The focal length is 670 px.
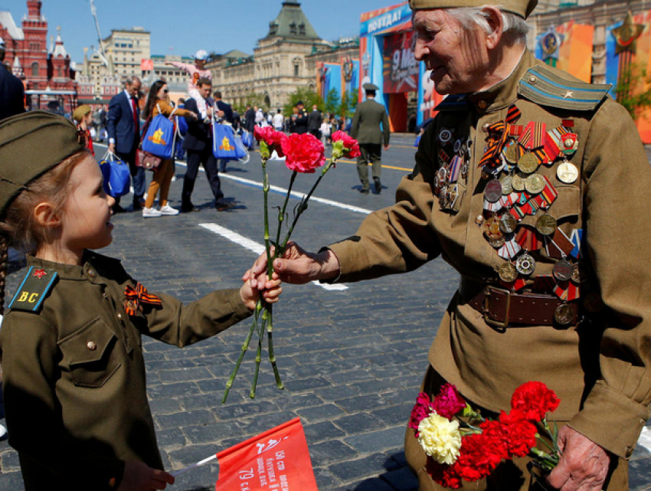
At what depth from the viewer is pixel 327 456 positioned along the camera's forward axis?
3301mm

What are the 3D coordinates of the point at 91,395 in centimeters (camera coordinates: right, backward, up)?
(-66, -188, -42)

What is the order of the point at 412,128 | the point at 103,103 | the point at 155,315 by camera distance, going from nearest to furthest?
the point at 155,315 < the point at 412,128 < the point at 103,103

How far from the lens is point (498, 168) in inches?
77.2

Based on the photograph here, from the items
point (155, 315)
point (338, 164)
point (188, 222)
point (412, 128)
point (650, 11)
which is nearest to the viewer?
point (155, 315)

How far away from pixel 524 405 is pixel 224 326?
3.33 feet

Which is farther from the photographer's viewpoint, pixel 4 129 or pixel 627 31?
pixel 627 31

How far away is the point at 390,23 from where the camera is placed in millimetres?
61656

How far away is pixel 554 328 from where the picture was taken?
6.11 feet

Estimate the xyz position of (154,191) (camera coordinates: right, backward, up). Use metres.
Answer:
(-2.63, -10.27, 0.84)

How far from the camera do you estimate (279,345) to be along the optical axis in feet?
15.9

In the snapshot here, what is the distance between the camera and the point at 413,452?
2145mm

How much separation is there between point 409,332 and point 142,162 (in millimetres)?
6244

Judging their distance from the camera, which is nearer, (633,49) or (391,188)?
(391,188)

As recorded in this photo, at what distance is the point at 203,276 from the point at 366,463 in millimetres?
3875

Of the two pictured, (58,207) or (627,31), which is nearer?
(58,207)

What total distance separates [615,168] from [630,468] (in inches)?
83.5

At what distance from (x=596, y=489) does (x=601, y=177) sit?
2.57ft

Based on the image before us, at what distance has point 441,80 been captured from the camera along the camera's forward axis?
6.79 ft

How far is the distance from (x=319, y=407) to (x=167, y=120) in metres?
7.30

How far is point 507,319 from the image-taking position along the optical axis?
74.5 inches

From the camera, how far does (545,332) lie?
1862mm

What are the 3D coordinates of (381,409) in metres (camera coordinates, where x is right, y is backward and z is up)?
(0.32, -3.81, -0.93)
